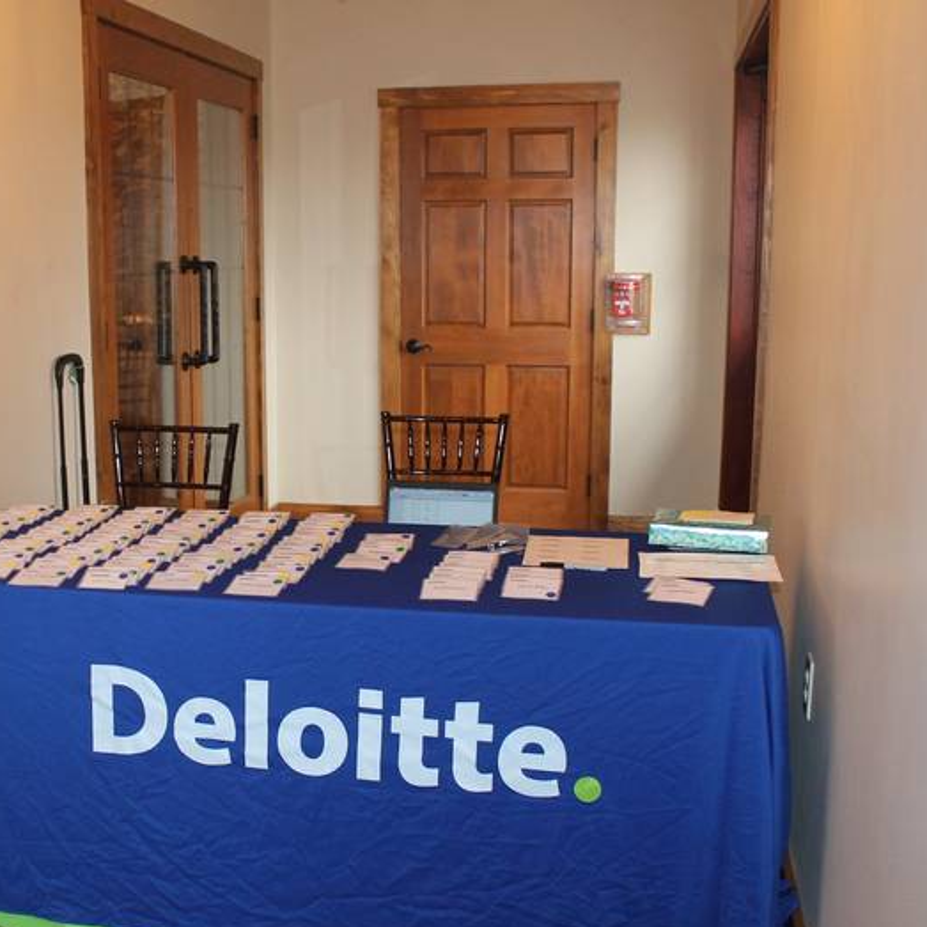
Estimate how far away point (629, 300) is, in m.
6.836
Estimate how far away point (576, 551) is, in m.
3.291
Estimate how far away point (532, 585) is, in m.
2.994
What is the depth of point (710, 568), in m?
3.059
